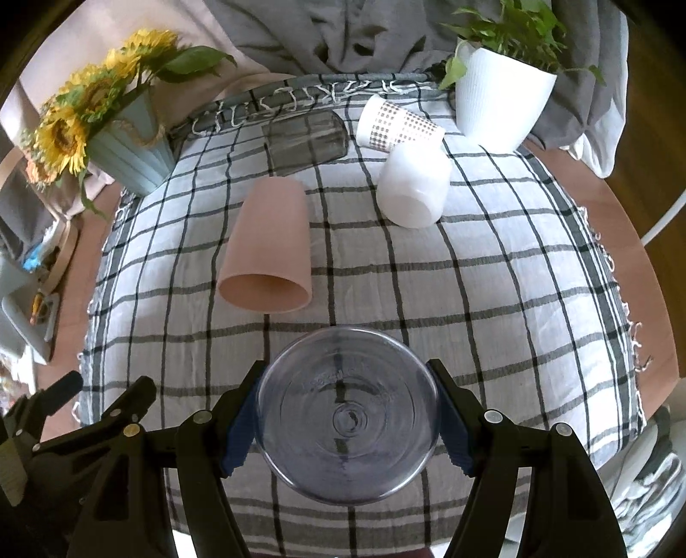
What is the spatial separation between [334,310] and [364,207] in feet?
0.38

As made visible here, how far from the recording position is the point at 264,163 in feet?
1.03

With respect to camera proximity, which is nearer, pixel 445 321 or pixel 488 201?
pixel 445 321

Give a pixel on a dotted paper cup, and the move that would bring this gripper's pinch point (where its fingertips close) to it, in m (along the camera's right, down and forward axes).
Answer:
(399, 122), offset (0.058, -0.228, 0.117)

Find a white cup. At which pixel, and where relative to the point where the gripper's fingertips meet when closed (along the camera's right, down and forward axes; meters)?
(414, 185), offset (0.056, -0.129, 0.075)

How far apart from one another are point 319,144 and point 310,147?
11 mm

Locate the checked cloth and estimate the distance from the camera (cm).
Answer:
(493, 301), 21.4 cm

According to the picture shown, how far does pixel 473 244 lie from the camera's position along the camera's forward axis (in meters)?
0.24

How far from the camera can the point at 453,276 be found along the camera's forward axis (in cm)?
22.8

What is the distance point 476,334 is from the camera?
0.672 feet

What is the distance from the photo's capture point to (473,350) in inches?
7.87

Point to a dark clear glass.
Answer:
(307, 140)

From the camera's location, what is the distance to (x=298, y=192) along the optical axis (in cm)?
22.0

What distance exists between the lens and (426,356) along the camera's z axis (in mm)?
202

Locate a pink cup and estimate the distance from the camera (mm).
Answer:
(268,253), 174 mm

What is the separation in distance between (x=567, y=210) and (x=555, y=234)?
0.06m

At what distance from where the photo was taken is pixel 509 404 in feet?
0.58

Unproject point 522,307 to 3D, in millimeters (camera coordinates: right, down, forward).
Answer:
(165, 12, 209)

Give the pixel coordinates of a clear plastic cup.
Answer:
(348,414)

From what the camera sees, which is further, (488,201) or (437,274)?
(488,201)

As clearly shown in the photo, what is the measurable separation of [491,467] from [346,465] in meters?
0.05

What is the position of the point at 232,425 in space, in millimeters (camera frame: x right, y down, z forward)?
(-36, 41, 71)

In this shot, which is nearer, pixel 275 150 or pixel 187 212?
pixel 275 150
